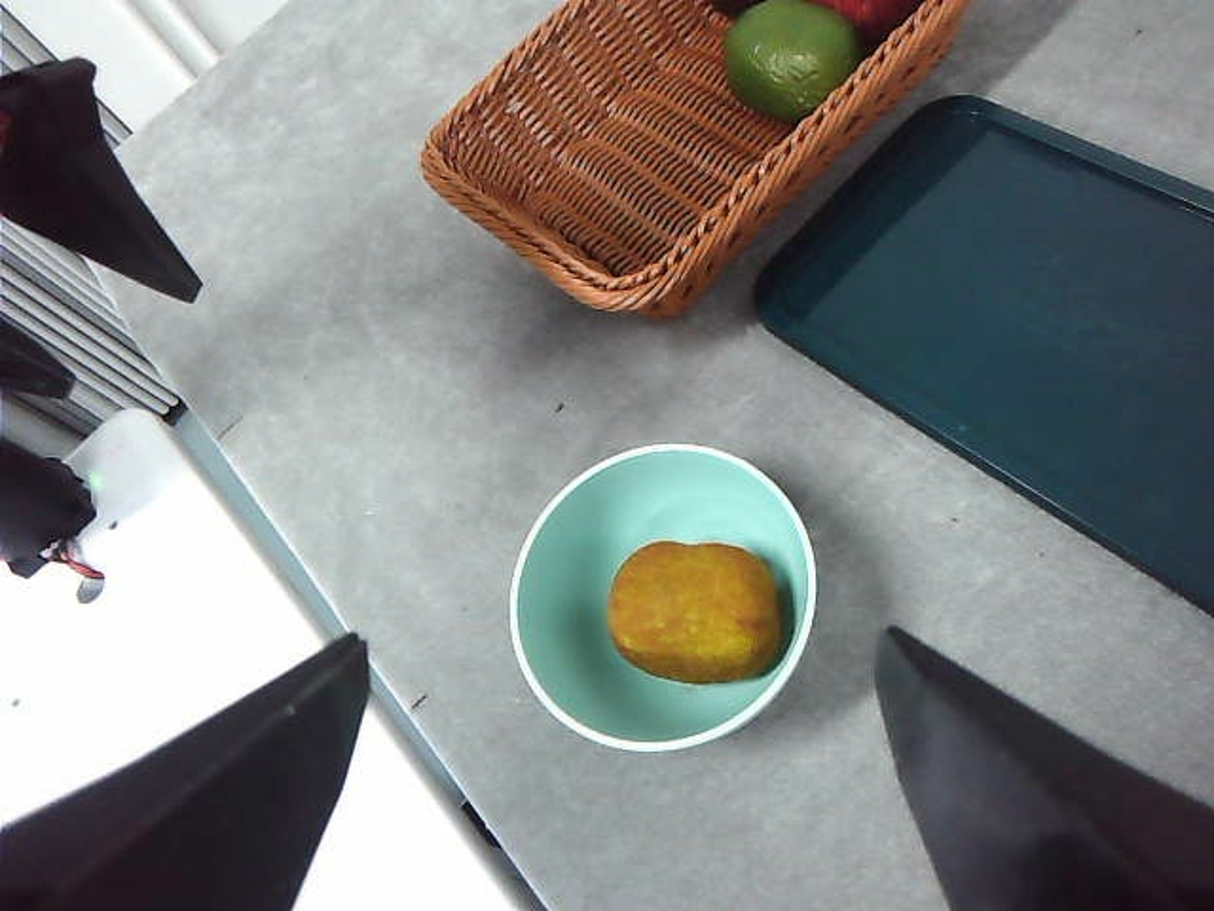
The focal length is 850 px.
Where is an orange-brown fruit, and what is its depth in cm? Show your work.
Location: (697, 610)
Edges: (605, 609), (784, 616)
Span in the image = sqrt((784 - 605)^2 + (616 - 609)^2) = 179 px
True span: about 7.0 cm
Depth = focal length * true span / span in the image = 850 * 7.0 / 179 = 33.2 cm
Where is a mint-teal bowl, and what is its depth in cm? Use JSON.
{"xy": [566, 613], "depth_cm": 36.4}
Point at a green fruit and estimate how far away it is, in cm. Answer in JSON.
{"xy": [791, 52], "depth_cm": 41.7}
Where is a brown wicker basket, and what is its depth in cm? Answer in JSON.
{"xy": [607, 150], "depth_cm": 50.2}
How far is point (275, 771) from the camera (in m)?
0.095
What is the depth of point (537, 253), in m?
0.411
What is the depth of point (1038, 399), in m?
0.362
